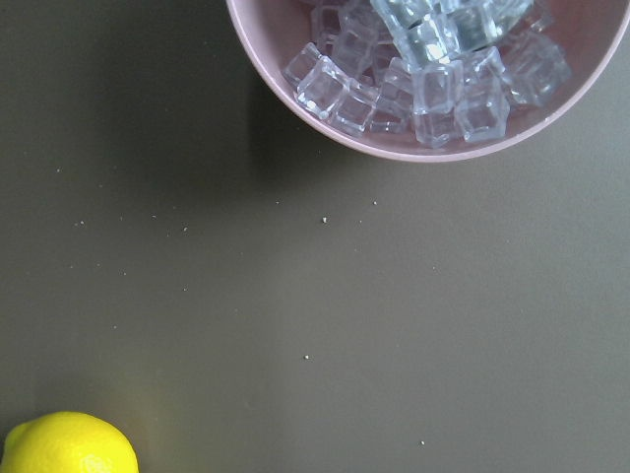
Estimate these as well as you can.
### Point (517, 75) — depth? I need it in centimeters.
About 24.0 cm

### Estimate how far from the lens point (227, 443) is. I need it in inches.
About 13.3 in

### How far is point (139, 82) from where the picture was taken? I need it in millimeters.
About 316 mm

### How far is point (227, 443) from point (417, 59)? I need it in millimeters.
About 292 mm

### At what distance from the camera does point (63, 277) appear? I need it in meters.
About 0.328 m

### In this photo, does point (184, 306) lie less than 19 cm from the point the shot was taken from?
No

